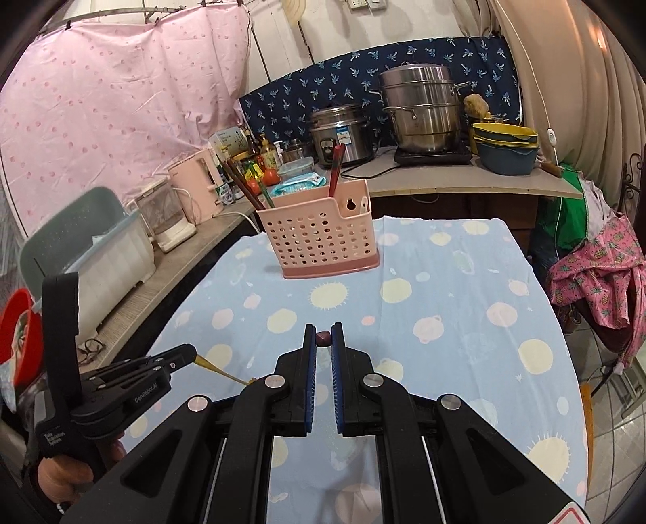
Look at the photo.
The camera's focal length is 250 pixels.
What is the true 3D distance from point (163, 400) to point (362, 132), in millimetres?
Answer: roughly 1063 millimetres
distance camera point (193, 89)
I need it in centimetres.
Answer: 86.4 centimetres from the camera.
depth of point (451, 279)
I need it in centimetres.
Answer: 36.4 centimetres, roughly.
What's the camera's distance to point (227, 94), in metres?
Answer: Roughly 1.030 metres from the viewpoint.
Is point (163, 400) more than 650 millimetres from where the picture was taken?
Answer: no
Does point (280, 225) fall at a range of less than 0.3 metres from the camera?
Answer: no
